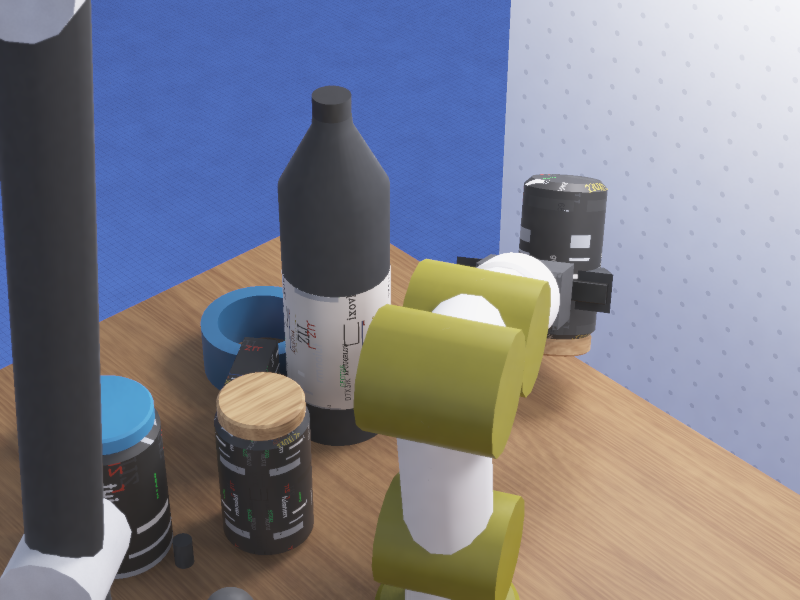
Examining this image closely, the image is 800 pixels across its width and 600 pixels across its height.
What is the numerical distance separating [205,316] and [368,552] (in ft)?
0.95

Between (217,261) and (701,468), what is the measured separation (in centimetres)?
171.8

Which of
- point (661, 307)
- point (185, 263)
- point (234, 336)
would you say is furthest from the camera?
point (185, 263)

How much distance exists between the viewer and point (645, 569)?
121.4 centimetres

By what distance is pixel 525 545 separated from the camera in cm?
123.5

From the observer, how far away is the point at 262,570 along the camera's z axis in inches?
47.72

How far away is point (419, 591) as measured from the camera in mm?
1092

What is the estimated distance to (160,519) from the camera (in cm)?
119.3

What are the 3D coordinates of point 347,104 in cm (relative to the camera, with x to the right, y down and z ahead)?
(-3.9, -14.6, 117.8)

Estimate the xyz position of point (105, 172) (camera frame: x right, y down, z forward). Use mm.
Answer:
(-592, -256, 3162)

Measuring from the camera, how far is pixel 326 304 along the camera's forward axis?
1.24 m

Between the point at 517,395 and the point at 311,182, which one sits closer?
the point at 517,395

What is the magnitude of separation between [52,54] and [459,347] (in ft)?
1.08

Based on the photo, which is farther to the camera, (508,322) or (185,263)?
(185,263)

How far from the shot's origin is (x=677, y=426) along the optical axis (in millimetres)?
1351

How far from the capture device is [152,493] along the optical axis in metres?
1.17

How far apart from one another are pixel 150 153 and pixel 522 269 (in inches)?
85.84

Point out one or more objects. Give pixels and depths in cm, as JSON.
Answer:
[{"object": "jar", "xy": [264, 463], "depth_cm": 116.2}, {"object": "cap", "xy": [183, 550], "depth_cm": 120.1}]
